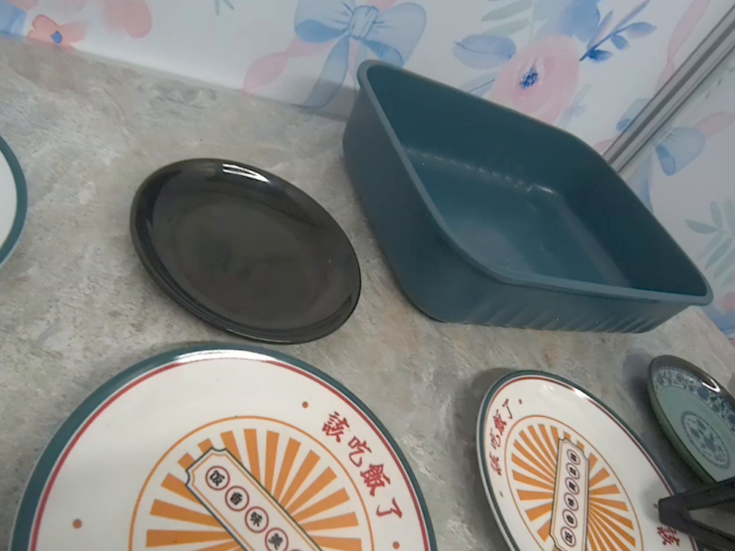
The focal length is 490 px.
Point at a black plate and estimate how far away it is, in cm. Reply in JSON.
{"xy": [246, 251], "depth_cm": 32.6}
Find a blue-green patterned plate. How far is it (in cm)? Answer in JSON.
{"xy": [723, 446], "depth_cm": 44.8}
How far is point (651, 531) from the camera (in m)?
0.340
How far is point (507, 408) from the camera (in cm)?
34.0
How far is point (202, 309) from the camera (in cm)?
26.9
